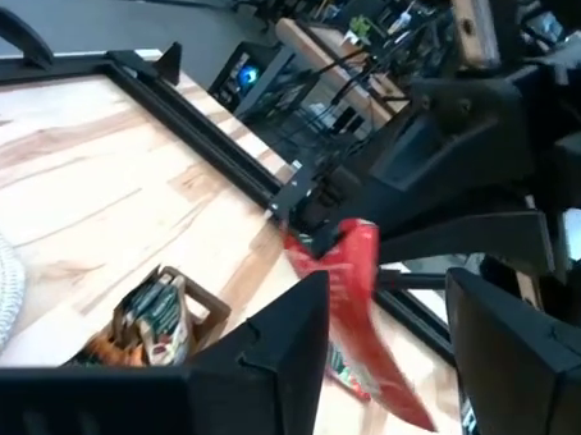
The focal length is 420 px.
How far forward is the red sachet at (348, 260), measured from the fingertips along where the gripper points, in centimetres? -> Roughly 1.5 cm.
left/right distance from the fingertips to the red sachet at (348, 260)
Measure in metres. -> Left 0.012 m.
